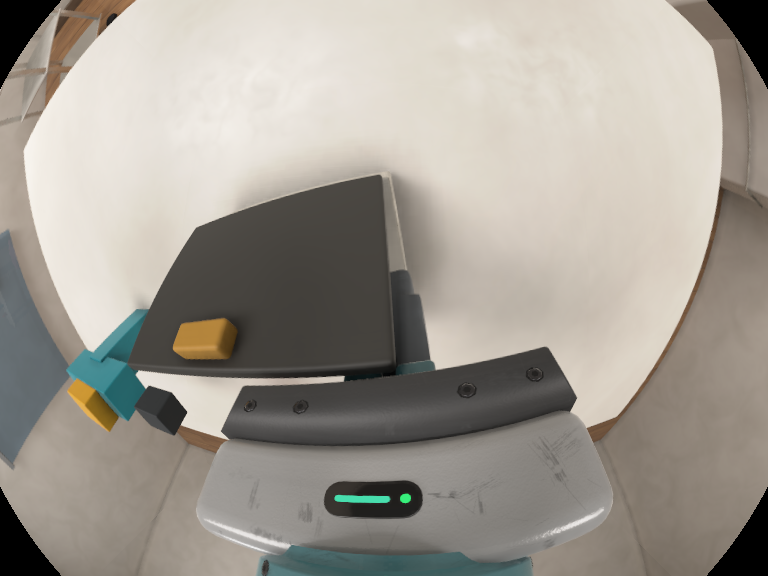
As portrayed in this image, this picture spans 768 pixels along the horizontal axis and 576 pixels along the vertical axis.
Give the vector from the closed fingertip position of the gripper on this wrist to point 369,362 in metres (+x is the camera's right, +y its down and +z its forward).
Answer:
(-0.011, 0.020, -0.078)

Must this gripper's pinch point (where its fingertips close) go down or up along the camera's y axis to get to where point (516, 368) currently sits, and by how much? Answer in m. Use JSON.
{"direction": "down", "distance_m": 0.018}

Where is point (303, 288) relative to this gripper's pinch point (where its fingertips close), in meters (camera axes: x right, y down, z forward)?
(-0.039, -0.002, -0.054)

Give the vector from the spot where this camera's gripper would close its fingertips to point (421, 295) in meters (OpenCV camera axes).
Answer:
(0.032, 0.005, 0.117)

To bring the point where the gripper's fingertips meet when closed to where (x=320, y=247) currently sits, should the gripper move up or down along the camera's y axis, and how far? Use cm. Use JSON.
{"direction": "up", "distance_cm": 2.0}

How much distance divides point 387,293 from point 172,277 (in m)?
0.14

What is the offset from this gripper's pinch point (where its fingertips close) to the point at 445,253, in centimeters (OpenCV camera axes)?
(5.2, -3.6, 9.3)

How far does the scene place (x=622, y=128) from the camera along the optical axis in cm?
15.9

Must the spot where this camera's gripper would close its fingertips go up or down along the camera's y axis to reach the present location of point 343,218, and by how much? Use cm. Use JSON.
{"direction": "up", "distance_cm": 3.7}

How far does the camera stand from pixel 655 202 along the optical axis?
19.1 centimetres

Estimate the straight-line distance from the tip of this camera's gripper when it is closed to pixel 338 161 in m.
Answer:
0.13

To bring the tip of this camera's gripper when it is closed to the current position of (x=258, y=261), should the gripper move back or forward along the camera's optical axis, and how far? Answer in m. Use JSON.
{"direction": "back", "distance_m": 0.037}

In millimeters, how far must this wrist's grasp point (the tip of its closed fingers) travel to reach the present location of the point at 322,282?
63

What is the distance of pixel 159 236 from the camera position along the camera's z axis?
240 millimetres

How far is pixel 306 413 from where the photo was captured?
6.0 centimetres

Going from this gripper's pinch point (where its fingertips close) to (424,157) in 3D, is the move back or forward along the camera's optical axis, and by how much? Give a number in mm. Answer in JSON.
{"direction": "forward", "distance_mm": 49}

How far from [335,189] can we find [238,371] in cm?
11.3

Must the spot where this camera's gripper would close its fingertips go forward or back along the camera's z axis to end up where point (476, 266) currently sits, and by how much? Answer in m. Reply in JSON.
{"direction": "forward", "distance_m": 0.098}

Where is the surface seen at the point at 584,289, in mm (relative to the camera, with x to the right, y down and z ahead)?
(251, 2, 259)

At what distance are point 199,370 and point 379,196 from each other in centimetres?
11.9
